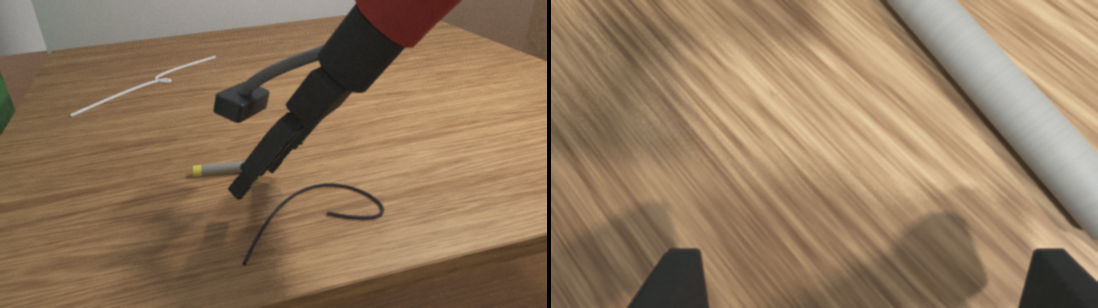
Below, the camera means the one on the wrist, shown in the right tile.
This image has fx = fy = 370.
the marker at (1010, 103) depth (from camera) (inches) = 3.9
point (1042, 96) depth (from camera) (inches) = 3.9
point (630, 42) depth (from camera) (inches) = 5.4
point (992, 60) depth (from camera) (inches) = 4.0
point (892, 93) depth (from camera) (inches) = 4.7
point (855, 122) depth (from camera) (inches) = 4.7
point (741, 146) z distance from camera (inches) = 4.8
camera depth of point (811, 243) (inches) = 4.4
